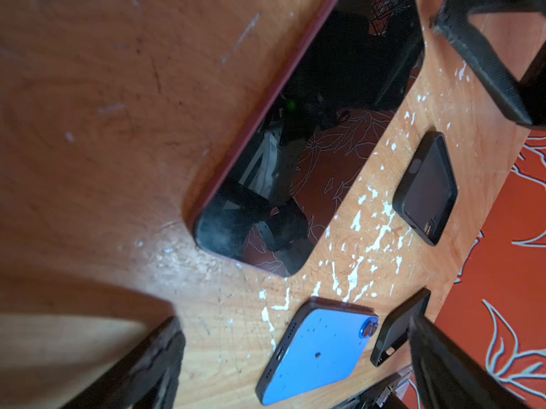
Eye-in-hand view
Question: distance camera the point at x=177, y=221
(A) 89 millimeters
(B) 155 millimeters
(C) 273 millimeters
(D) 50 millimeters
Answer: A

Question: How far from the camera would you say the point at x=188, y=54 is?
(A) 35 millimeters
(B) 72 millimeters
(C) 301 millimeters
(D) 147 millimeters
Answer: B

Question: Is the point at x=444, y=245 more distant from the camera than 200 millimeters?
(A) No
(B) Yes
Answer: B

